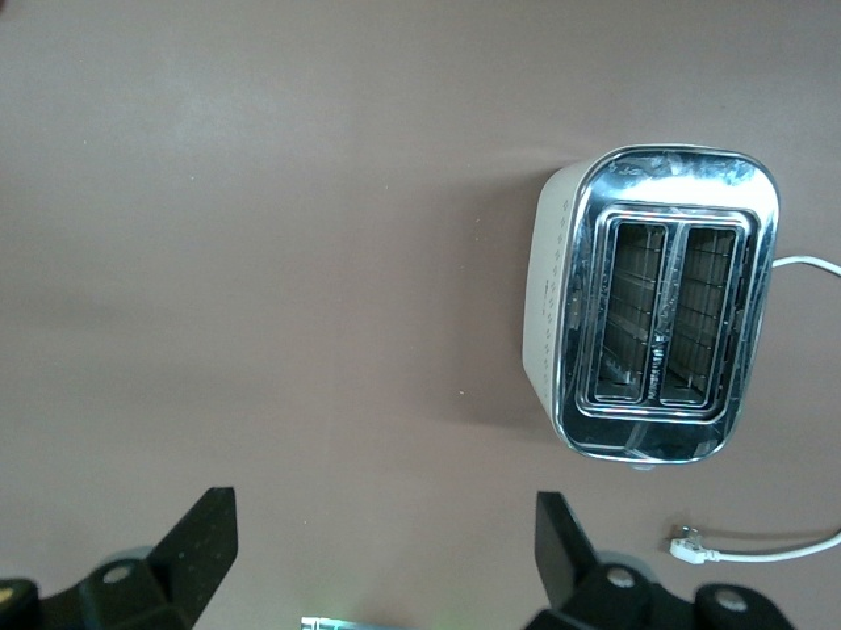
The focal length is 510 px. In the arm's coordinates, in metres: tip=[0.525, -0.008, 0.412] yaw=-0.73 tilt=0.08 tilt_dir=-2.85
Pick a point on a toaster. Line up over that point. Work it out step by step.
Toaster: pixel (652, 239)
Spot straight below the gripper: (426, 302)
Error right in the image ≈ 0.183 m
Error up in the image ≈ 0.074 m
Image right, in the arm's axes = (cos(yaw), sin(yaw)) = (cos(-0.73), sin(-0.73)) = (0.745, -0.667)
Image up, in the arm's axes = (-sin(yaw), cos(yaw)) = (0.667, 0.745)
Move = error right * image right + error up * image up = 0.183 * (0.745, -0.667) + 0.074 * (0.667, 0.745) = (0.186, -0.067) m
New position = tip + move = (0.525, -0.008) + (0.186, -0.067) = (0.711, -0.075) m
Distance to move = sqrt(0.186^2 + (-0.067)^2) = 0.198 m
Lined up to begin with (within 0.02 m)? 0.198 >= 0.02, so no
